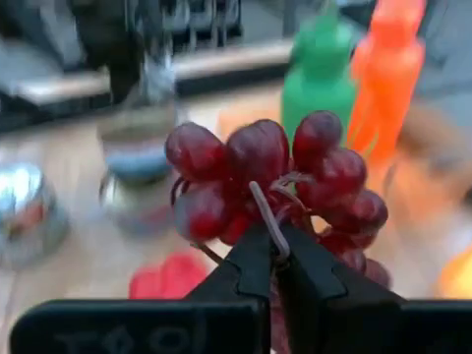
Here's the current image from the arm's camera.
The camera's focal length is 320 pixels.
The distance between the lens and the small red grape @ column 194, row 147 is 12 centimetres.
Side to side, the width of the small red grape @ column 194, row 147 is about 3 centimetres.
